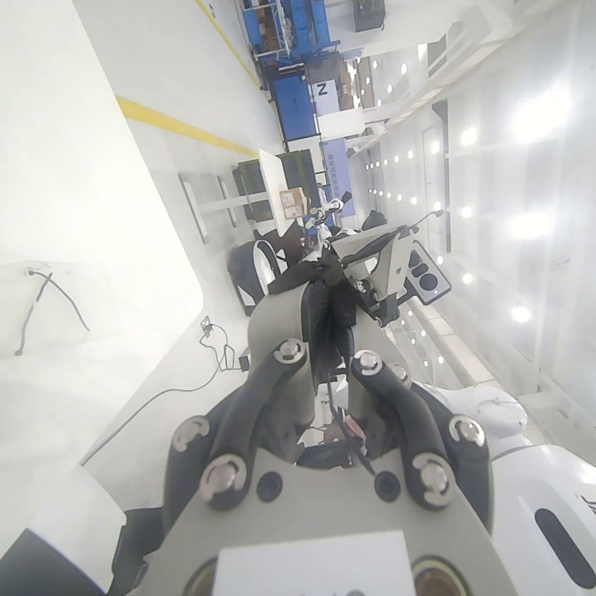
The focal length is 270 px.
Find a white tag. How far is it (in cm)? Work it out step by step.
Position in the image: (357, 576)
Edge pixels: (216, 574), (411, 574)
Apparent size = 411 − 216 = 195 px
Real size ≈ 3.5 cm
Depth = focal length × real size ÷ apparent size = 270 × 3.5 ÷ 195 = 4.8 cm
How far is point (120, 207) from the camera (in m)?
0.446
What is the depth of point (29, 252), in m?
0.303
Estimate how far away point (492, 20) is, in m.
3.677
